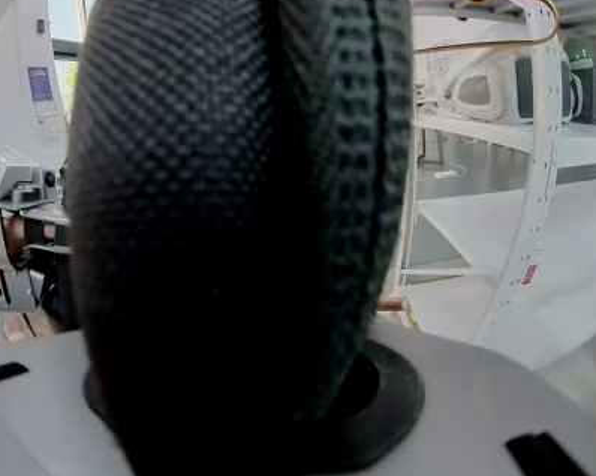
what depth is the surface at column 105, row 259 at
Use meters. Approx. 0.042 meters.
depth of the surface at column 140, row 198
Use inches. Approx. 1.6 inches.
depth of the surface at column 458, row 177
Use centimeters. Approx. 211.4 centimeters.
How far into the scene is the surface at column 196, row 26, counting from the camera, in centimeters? Approx. 3.5 centimeters.
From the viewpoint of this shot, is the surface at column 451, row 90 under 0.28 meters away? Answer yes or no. No.
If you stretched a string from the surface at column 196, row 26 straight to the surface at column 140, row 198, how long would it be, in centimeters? Approx. 4.4 centimeters.
